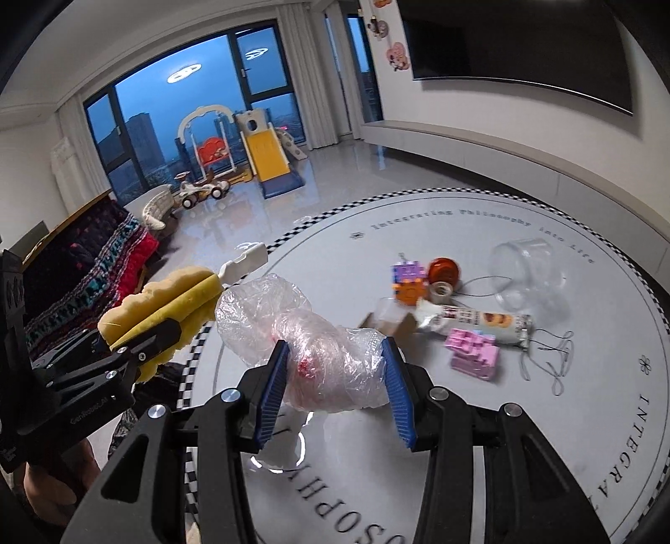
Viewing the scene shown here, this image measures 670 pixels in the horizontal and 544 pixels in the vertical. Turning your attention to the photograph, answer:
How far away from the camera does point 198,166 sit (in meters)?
2.57

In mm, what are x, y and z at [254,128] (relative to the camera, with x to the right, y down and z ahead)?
(-1054, -1986, 2759)

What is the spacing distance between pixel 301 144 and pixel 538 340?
3845 millimetres

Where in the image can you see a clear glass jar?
(530, 272)

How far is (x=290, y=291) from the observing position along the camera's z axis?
152 mm

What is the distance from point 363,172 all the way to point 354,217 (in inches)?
71.05

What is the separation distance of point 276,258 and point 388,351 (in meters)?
0.37

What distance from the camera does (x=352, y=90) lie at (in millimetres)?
2855

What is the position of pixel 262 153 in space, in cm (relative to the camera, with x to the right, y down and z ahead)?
(-77.2, -134.5, 235.0)

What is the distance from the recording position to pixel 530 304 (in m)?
0.26

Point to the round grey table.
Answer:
(586, 419)

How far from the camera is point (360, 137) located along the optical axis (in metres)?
3.38

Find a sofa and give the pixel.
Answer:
[84,272]

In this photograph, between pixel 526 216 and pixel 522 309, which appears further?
pixel 526 216

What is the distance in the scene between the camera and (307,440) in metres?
0.20

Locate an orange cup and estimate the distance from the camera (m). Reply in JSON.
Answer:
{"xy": [446, 268], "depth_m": 0.287}

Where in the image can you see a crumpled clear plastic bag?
(318,347)

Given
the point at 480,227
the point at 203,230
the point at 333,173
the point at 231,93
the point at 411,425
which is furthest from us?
the point at 231,93

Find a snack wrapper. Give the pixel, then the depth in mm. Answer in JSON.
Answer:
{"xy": [482, 322], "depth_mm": 231}

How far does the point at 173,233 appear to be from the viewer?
77.67 inches

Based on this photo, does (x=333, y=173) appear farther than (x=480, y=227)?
Yes

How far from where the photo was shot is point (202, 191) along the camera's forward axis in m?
2.56

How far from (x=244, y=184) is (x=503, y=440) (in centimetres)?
300.7
